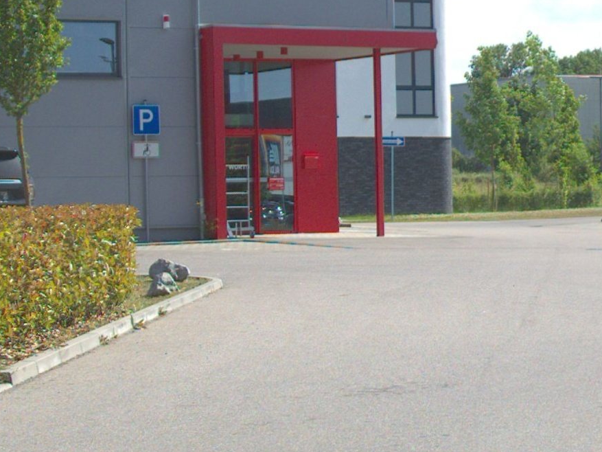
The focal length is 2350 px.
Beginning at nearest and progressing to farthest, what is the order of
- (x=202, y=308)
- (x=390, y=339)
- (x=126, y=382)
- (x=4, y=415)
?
(x=4, y=415) < (x=126, y=382) < (x=390, y=339) < (x=202, y=308)

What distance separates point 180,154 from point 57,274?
2965cm

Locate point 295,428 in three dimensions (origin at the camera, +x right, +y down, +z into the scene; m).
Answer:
(-0.03, 1.16, 13.51)

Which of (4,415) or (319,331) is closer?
(4,415)

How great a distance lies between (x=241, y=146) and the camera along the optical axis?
4826 centimetres

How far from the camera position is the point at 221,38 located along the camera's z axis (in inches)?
1915

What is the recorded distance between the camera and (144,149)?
158 feet

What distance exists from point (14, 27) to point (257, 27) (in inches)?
699

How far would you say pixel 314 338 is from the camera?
68.0 feet

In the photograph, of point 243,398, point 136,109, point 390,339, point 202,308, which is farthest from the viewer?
point 136,109

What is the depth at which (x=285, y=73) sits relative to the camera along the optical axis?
2122 inches

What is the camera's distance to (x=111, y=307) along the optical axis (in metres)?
21.6

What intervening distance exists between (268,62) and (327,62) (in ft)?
4.91

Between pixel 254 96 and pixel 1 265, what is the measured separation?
4142 cm

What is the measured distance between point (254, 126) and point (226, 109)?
5057mm

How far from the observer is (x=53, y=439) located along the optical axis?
13.0 meters

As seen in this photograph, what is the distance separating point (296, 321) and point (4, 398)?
26.0 ft

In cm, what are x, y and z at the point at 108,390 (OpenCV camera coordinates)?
(-129, 109, 1581)

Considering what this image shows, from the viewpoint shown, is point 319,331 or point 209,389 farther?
point 319,331

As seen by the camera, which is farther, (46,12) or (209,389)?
(46,12)

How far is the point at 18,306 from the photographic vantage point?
55.9 feet

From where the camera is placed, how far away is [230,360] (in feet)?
60.3

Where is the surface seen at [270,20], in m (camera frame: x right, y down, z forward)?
(-0.63, -4.28, 49.26)
